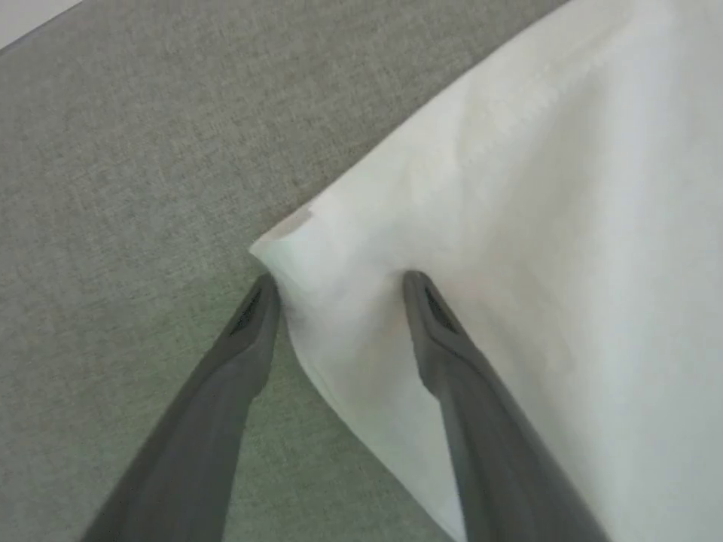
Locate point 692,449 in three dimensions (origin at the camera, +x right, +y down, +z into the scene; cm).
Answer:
(8.7, 4.7, 10.1)

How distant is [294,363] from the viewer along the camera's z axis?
10.0cm

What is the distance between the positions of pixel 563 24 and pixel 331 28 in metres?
0.061

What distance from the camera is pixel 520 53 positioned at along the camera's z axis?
0.098 metres

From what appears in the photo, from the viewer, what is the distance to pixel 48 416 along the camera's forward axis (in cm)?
10.9

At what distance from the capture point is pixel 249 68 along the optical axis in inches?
3.82

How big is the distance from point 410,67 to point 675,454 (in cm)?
12.3

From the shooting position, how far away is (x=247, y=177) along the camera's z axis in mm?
101

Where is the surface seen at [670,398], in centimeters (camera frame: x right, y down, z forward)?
(8.0, 3.3, 10.0)

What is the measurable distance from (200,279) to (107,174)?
4.1 cm

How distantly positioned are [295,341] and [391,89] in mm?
69

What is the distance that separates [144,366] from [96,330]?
0.018m

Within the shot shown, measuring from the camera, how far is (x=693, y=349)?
0.098 metres

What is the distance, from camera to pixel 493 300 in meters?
0.099

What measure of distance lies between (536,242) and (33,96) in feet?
0.483

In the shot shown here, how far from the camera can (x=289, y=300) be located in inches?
3.73

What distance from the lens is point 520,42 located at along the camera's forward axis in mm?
97

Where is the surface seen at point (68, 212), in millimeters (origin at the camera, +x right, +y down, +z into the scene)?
(-87, -17, 101)
